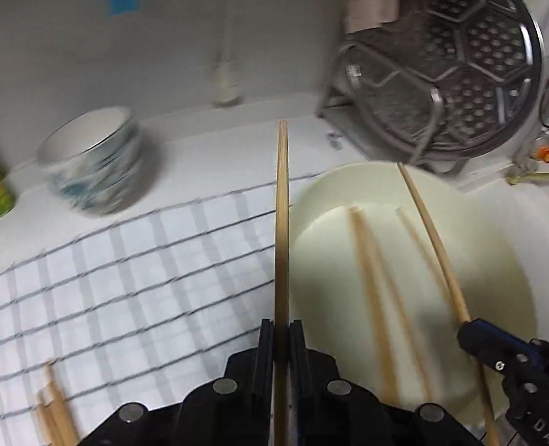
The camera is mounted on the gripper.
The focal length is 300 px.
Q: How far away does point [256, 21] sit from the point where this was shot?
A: 36.1cm.
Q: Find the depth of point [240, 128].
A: 47.8cm.
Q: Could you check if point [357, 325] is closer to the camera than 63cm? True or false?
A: True.
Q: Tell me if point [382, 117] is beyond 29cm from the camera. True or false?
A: True.
